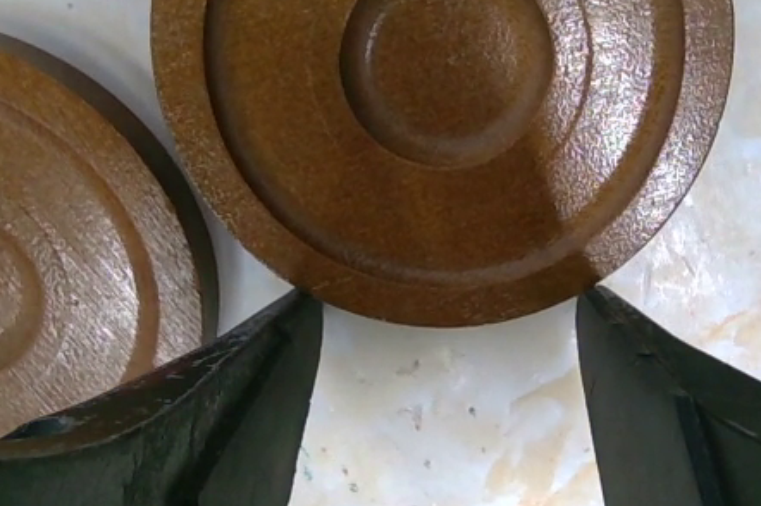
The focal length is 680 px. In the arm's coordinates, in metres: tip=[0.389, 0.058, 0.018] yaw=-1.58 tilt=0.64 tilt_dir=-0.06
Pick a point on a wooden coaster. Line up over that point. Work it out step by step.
Wooden coaster: at (443, 19)
Where the gripper would land: (447, 301)
Error right in the picture ≈ -0.002 m
Error up in the picture ≈ 0.059 m
Picture right, in the arm's axes = (cos(yaw), sin(yaw)) = (cos(-1.58), sin(-1.58)) = (-0.009, -1.000)
Picture up, in the arm's axes = (-sin(yaw), cos(yaw)) = (1.000, -0.009)
Move = error right · picture right + error up · picture up = -0.002 · (-0.009, -1.000) + 0.059 · (1.000, -0.009) = (0.059, 0.001) m
Goal = tip + move = (0.389, 0.058) + (0.059, 0.001) = (0.448, 0.059) m
Length of the move = √(0.059² + 0.001²) = 0.059 m
Lined up before moving (within 0.02 m)? 0.059 ≥ 0.02, so no
